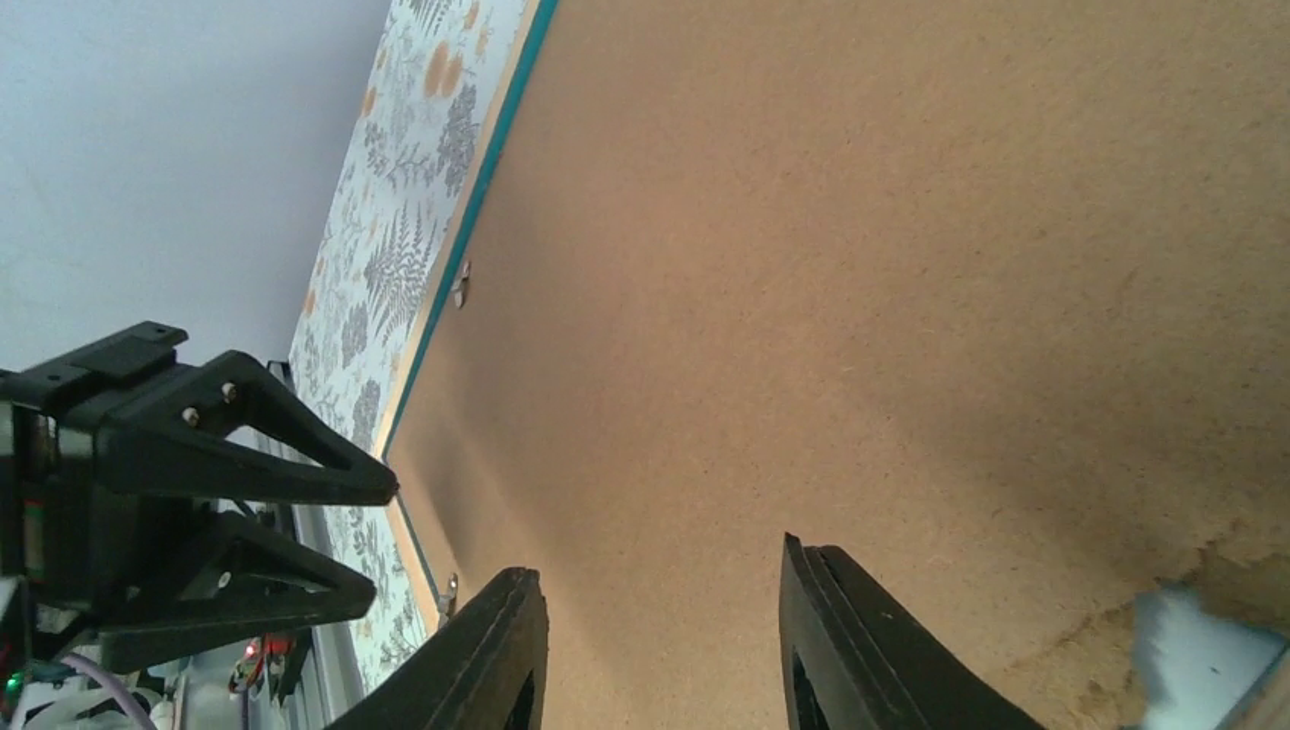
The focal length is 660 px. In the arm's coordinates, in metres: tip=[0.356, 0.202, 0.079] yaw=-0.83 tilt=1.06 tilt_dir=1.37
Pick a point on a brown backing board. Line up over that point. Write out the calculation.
Brown backing board: at (875, 315)
Spot straight below the gripper: (873, 602)
Error right in the image ≈ 0.009 m
Error up in the image ≈ 0.059 m
Image right, in the arm's axes = (cos(yaw), sin(yaw)) = (cos(-0.83), sin(-0.83)) = (0.675, -0.738)
Image up, in the arm's axes = (-sin(yaw), cos(yaw)) = (0.738, 0.675)
Move = error right × image right + error up × image up = 0.009 × (0.675, -0.738) + 0.059 × (0.738, 0.675) = (0.050, 0.033) m
New position = tip + move = (0.356, 0.202) + (0.050, 0.033) = (0.406, 0.235) m
Length of the move = √(0.050² + 0.033²) = 0.060 m
Lined up before moving (within 0.02 m)? 0.060 ≥ 0.02, so no
